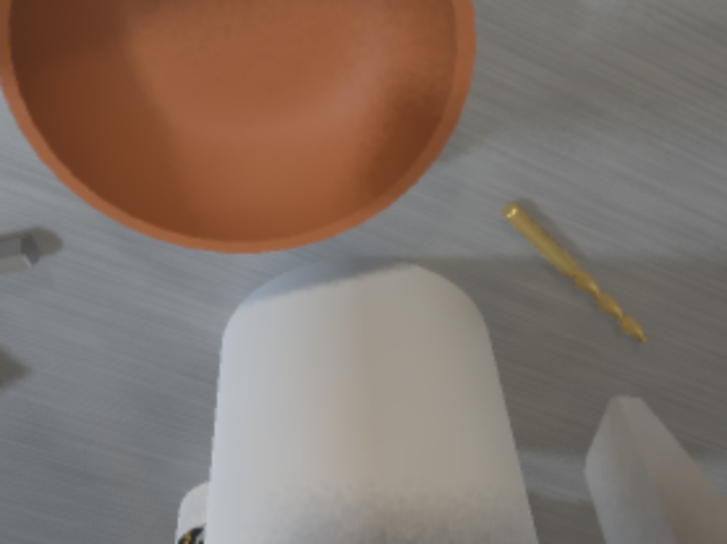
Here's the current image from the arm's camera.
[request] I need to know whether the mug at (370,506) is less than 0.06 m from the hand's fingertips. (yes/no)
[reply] Yes
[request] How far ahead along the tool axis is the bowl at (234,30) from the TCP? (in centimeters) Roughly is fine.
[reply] About 7 cm
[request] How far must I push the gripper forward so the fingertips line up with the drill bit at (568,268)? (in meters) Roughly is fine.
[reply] About 0.07 m
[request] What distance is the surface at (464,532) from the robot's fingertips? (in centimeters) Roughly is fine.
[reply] About 5 cm
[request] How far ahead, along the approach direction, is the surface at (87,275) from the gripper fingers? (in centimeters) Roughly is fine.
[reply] About 8 cm
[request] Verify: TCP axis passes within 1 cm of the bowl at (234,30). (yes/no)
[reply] No
